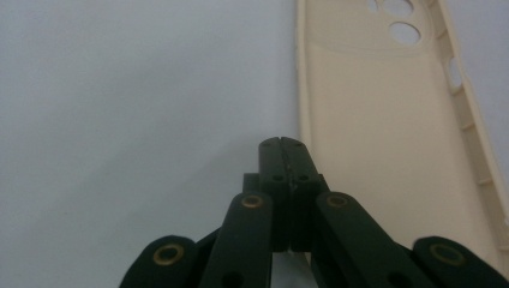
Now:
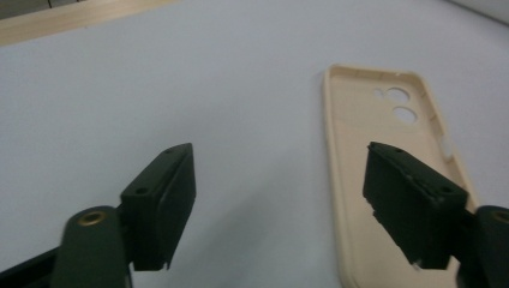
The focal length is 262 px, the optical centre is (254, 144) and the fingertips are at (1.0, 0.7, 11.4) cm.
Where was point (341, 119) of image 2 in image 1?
[318, 41]
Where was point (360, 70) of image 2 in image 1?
out of view
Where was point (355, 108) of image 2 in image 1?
[339, 27]
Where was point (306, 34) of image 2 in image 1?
out of view
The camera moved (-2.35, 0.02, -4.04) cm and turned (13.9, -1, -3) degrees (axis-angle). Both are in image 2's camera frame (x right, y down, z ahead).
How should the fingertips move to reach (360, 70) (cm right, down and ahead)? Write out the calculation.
In image 1: out of view, so can't triangulate
Depth ~ 21.5 cm
Right of the camera = (x - centre x) * depth / focal length = (360 - 254) * 21.5 / 262 = 8.7 cm
Down from the camera = (y - centre y) * depth / focal length = (70 - 144) * 21.5 / 262 = -6.1 cm
Offset = (right, down, depth) - fingertips = (8.7, -6.1, 21.5) - (1.0, 0.7, 11.4) = (7.7, -6.8, 10.1) cm
Between the fingers? no
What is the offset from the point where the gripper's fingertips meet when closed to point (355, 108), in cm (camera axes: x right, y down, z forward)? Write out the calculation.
In image 1: (339, 27)
Lens distortion: small
Corrected for the turn = (339, 27) rotated by (-13.9, 1, 3) degrees = (342, 101)
Shift in x = 342 - 355 = -13 px
Pixels from centre = 342 - 254 = 88 px
Depth = (focal length * move right - pixels from centre * move ahead) / shift = (262 * (-2.35) - 88 * (-4.04)) / (-13) = (-615.7 - (-355.52)) / (-13) = -260.18 / (-13) = 20.0 cm
Right of the camera = (x - centre x) * depth / focal length = (355 - 254) * 20.0 / 262 = 7.7 cm
Down from the camera = (y - centre y) * depth / focal length = (108 - 144) * 20.0 / 262 = -2.7 cm
Offset = (right, down, depth) - fingertips = (7.7, -2.7, 20.0) - (1.0, 0.7, 11.4) = (6.7, -3.4, 8.6) cm
Between the fingers? no
